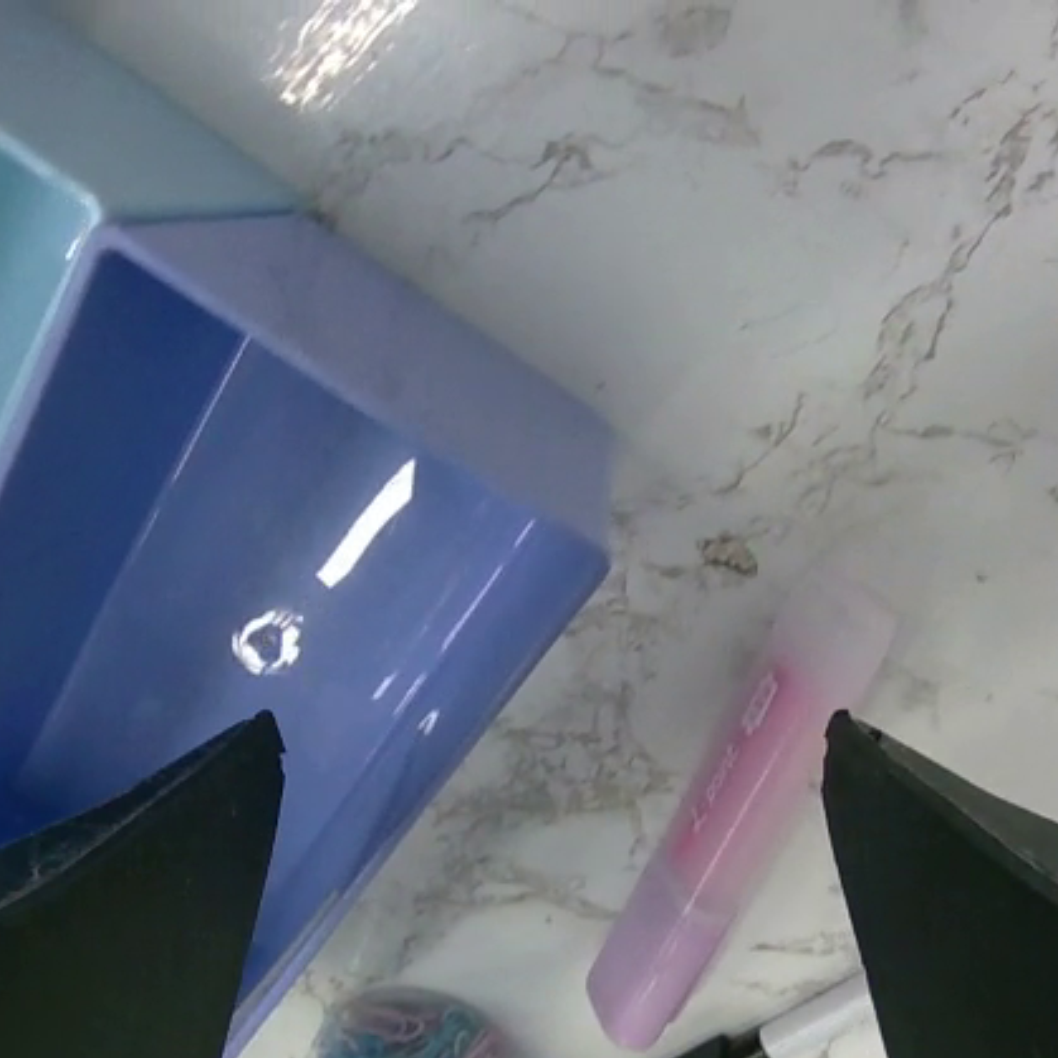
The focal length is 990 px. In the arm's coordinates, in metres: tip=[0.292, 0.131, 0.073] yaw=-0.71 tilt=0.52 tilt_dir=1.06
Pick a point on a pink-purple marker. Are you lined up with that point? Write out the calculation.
Pink-purple marker: pixel (814, 670)
Spot straight below the gripper: (582, 606)
Gap right in the image ≈ 0.045 m
Gap up in the image ≈ -0.005 m
Image right, in the arm's axes = (cos(yaw), sin(yaw)) = (cos(-0.71), sin(-0.71)) = (0.758, -0.652)
Image up, in the arm's axes = (-sin(yaw), cos(yaw)) = (0.652, 0.758)
Move = gap right × image right + gap up × image up = 0.045 × (0.758, -0.652) + (-0.005) × (0.652, 0.758) = (0.031, -0.033) m
Goal = tip + move = (0.292, 0.131) + (0.031, -0.033) = (0.323, 0.098) m
Length of the move = √(0.031² + (-0.033)²) = 0.045 m
Lined up (within 0.02 m)? 0.045 ≥ 0.02, so no
